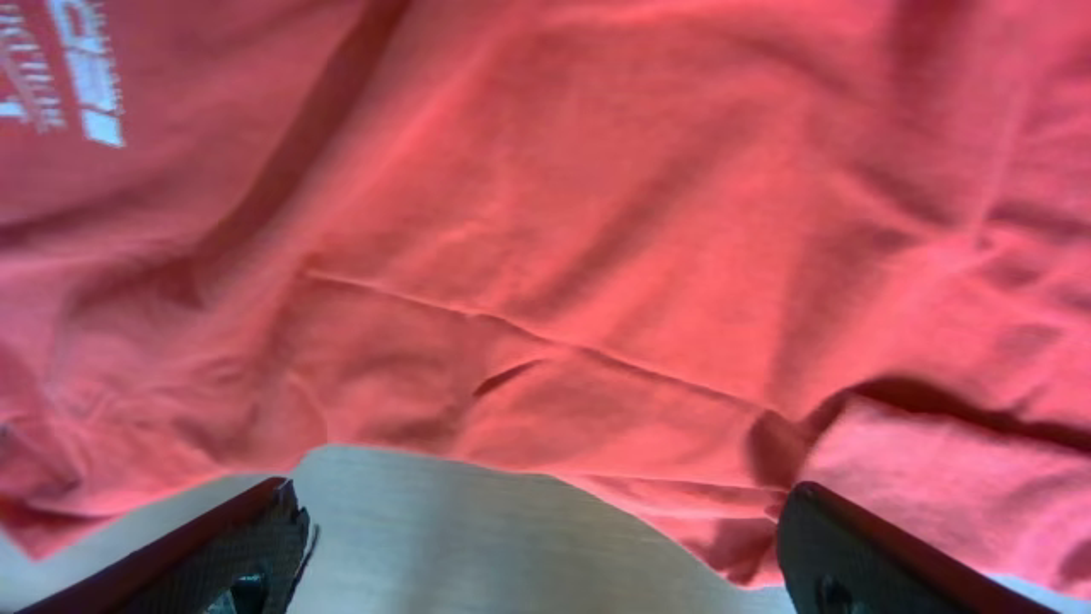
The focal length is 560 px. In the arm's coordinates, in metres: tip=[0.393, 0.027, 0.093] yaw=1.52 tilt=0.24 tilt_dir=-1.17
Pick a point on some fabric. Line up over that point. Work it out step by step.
Fabric: at (645, 248)
Where the gripper would land: (609, 261)
Error right in the picture ≈ 0.011 m
Error up in the picture ≈ 0.006 m
Picture right, in the arm's axes = (cos(yaw), sin(yaw)) = (cos(1.52), sin(1.52)) = (0.051, 0.999)
Picture up, in the arm's axes = (-sin(yaw), cos(yaw)) = (-0.999, 0.051)
Move = error right · picture right + error up · picture up = 0.011 · (0.051, 0.999) + 0.006 · (-0.999, 0.051) = (-0.005, 0.011) m
New position = tip + move = (0.393, 0.027) + (-0.005, 0.011) = (0.388, 0.038) m
Length of the move = √((-0.005)² + 0.011²) = 0.012 m
Lined up already (within 0.02 m)? 0.012 < 0.02, so yes
